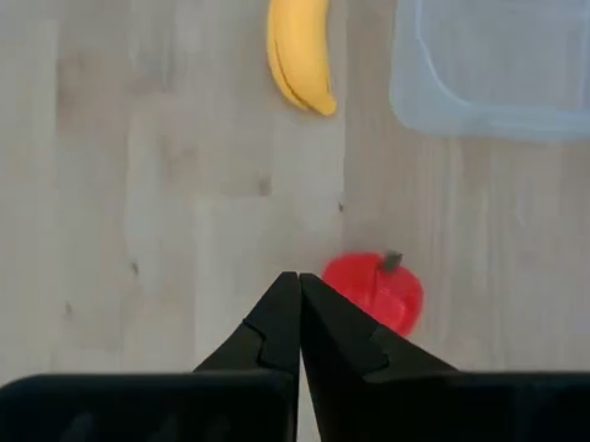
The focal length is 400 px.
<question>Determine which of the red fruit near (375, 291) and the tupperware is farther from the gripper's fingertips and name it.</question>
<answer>The tupperware.</answer>
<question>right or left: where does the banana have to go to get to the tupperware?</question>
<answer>Right.</answer>
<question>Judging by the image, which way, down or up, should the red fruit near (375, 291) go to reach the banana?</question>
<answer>Up.</answer>
